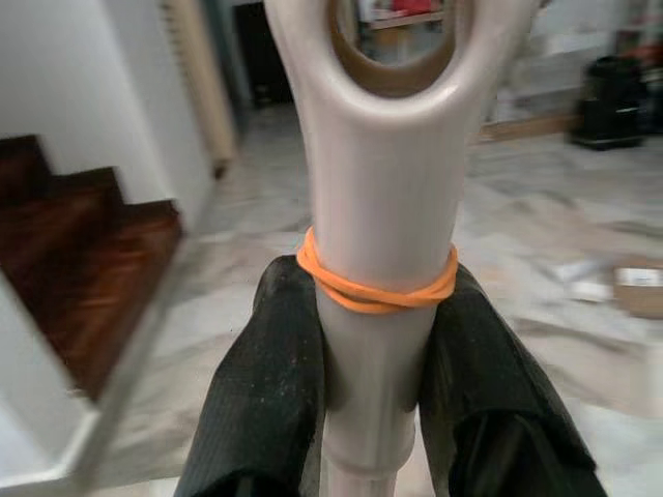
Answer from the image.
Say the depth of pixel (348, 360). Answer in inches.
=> 3 in
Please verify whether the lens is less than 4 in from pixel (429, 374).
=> yep
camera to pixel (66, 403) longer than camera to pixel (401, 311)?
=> yep
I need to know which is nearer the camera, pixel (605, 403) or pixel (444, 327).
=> pixel (444, 327)
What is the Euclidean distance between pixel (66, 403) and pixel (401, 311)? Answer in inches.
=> 44 in
